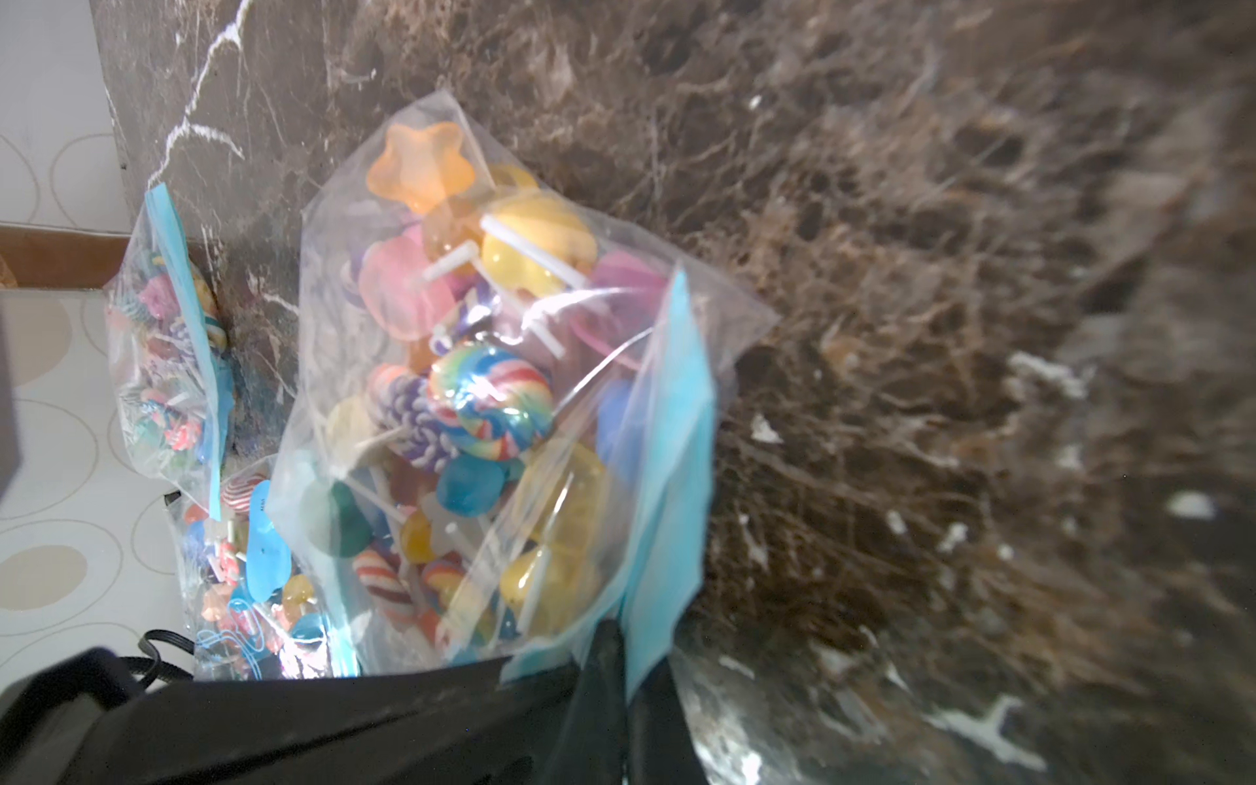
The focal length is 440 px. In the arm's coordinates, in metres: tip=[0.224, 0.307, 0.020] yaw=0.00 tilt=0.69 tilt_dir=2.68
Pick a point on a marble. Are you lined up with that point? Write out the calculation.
Marble: at (965, 178)
Spot straight below the gripper: (654, 614)
Error right in the image ≈ 0.049 m
Error up in the image ≈ 0.083 m
Image right, in the arm's axes = (cos(yaw), sin(yaw)) = (cos(0.00), sin(0.00)) = (1.000, 0.000)
Image up, in the arm's axes = (-sin(yaw), cos(yaw)) = (0.000, 1.000)
Move = error right × image right + error up × image up = 0.049 × (1.000, 0.000) + 0.083 × (0.000, 1.000) = (0.049, 0.083) m
New position = tip + move = (0.224, 0.307) + (0.049, 0.083) = (0.273, 0.390) m
Length of the move = √(0.049² + 0.083²) = 0.096 m
Lined up (within 0.02 m)? 0.096 ≥ 0.02, so no
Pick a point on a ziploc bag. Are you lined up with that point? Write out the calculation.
Ziploc bag: at (167, 339)
Spot straight below the gripper: (654, 614)
Error right in the image ≈ -0.311 m
Error up in the image ≈ 0.048 m
Image right, in the arm's axes = (cos(yaw), sin(yaw)) = (cos(0.00), sin(0.00)) = (1.000, 0.000)
Image up, in the arm's axes = (-sin(yaw), cos(yaw)) = (0.000, 1.000)
Move = error right × image right + error up × image up = -0.311 × (1.000, 0.000) + 0.048 × (0.000, 1.000) = (-0.311, 0.048) m
New position = tip + move = (0.224, 0.307) + (-0.311, 0.048) = (-0.087, 0.355) m
Length of the move = √((-0.311)² + 0.048²) = 0.315 m
Lined up (within 0.02 m)? 0.315 ≥ 0.02, so no
